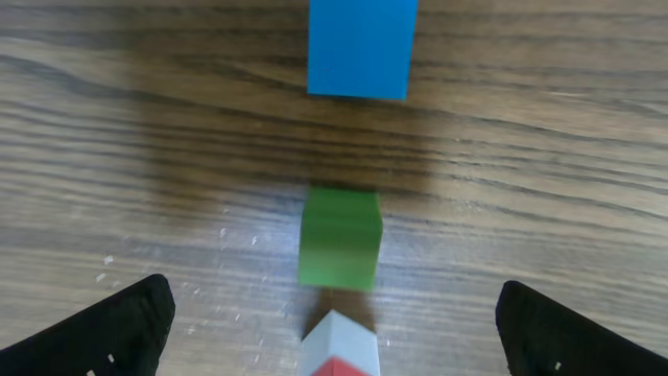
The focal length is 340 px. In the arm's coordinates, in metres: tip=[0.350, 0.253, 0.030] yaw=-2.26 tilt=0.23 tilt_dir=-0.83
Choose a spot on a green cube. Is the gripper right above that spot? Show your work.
Green cube: at (339, 237)
Where the gripper would land: (337, 263)
Gap right in the picture ~ 0.002 m
Gap up in the picture ~ 0.009 m
Picture right, in the arm's axes = (cos(yaw), sin(yaw)) = (cos(-2.26), sin(-2.26)) = (-0.636, -0.772)
Picture up, in the arm's axes = (-sin(yaw), cos(yaw)) = (0.772, -0.636)
Move = gap right * picture right + gap up * picture up = 0.002 * (-0.636, -0.772) + 0.009 * (0.772, -0.636) = (0.006, -0.007) m
Goal = tip + move = (0.350, 0.253) + (0.006, -0.007) = (0.356, 0.246) m
Length of the move = sqrt(0.006**2 + (-0.007)**2) = 0.009 m
Lined up (within 0.02 m)? 0.009 < 0.02, so yes
